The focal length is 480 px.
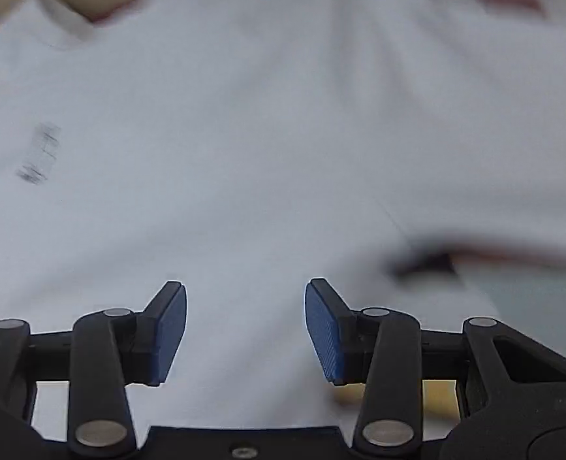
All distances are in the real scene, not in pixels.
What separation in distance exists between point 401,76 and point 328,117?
52mm

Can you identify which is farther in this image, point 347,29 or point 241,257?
point 347,29

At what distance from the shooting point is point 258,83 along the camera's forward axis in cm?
29.5

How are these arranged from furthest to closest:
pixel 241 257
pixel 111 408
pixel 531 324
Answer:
pixel 241 257
pixel 531 324
pixel 111 408

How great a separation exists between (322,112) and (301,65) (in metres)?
0.044

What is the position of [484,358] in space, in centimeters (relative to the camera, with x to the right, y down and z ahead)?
(3.6, 2.3, 7.9)

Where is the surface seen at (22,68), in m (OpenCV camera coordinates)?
(-0.224, -0.136, 0.358)

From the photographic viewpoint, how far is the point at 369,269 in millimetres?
219

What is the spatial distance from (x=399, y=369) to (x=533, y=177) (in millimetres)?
183

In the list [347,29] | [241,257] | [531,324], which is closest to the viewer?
[531,324]

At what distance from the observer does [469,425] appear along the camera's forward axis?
0.198 feet

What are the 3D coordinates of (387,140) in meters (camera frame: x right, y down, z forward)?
(0.056, -0.047, 0.253)

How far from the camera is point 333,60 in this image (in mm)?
291

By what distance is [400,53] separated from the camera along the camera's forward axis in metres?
0.281

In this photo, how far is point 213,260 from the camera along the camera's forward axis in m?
0.242

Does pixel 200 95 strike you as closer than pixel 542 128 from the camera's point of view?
No

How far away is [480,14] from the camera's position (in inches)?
10.95

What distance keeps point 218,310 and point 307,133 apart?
0.358 feet

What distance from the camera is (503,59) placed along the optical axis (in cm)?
25.7

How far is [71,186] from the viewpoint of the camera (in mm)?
296

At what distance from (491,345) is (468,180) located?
162 millimetres

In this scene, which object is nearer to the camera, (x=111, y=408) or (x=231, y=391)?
(x=111, y=408)

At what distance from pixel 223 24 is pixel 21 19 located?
0.203 metres
